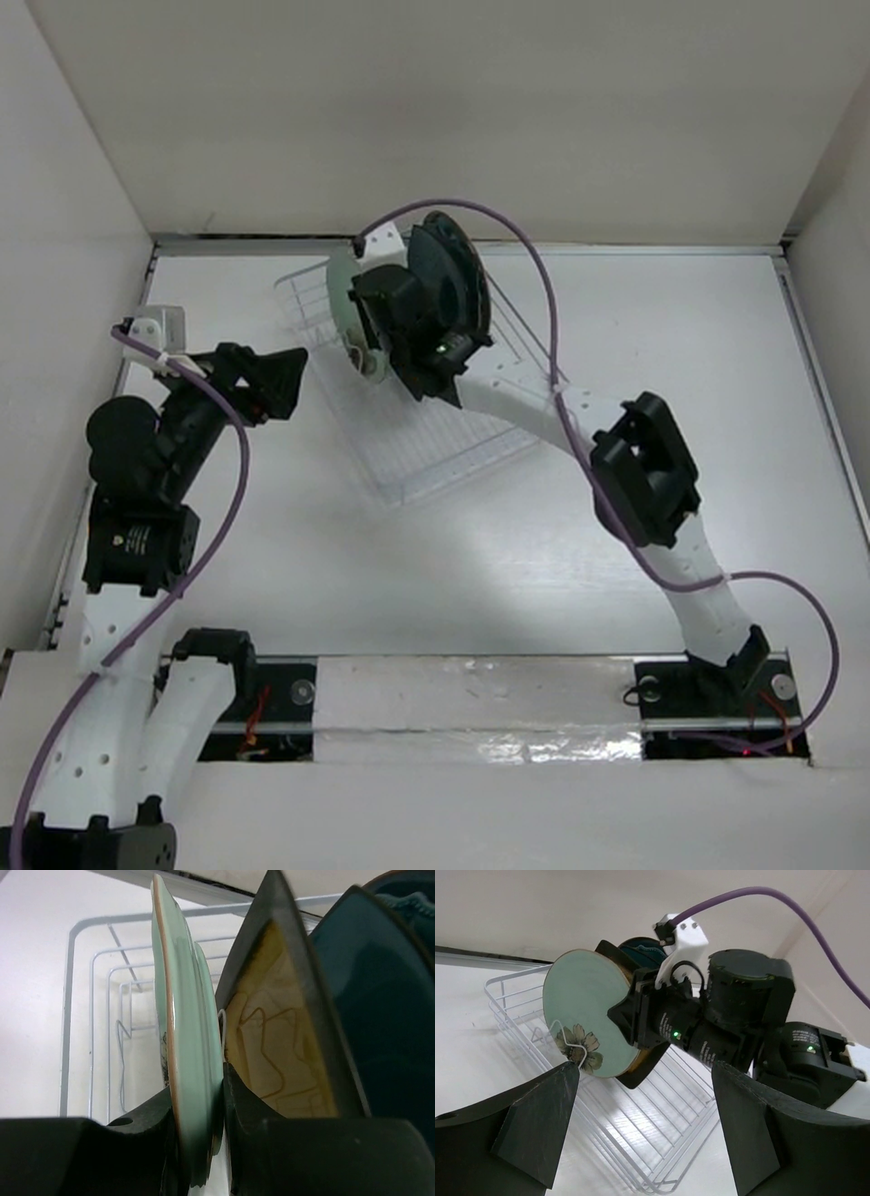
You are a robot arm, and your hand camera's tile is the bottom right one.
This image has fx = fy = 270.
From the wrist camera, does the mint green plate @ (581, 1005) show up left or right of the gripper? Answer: Left.
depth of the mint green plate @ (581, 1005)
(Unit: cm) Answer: 40.4 centimeters.
